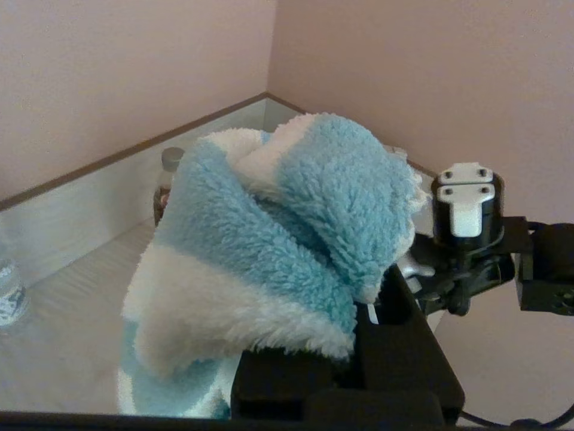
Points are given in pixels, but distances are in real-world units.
Report the point-to-point distance between the spot at pixel (75, 349) and the spot at pixel (97, 244). Tell me briefly. That's roughly 19.3 cm.
What distance is the spot at pixel (75, 349) from the camera at? Tell me briefly. Around 53.8 cm.
Which of the spot at pixel (50, 61) and the spot at pixel (431, 105) is at the greater distance from the camera? Tell me briefly. The spot at pixel (431, 105) is the more distant one.
Work out how far the spot at pixel (26, 206) is from the camera's viewpoint. Tell me briefly. It's roughly 53.9 cm from the lens.
If I'm looking through this camera, how far away is the spot at pixel (97, 244)? Tell me briefly. Somewhere near 67.0 cm.
Please tell me the depth of the spot at pixel (488, 60) as seen from the camera. Tell me briefly. Around 60.4 cm.
depth of the spot at pixel (61, 287)
Tell me briefly. Close to 60.7 cm.
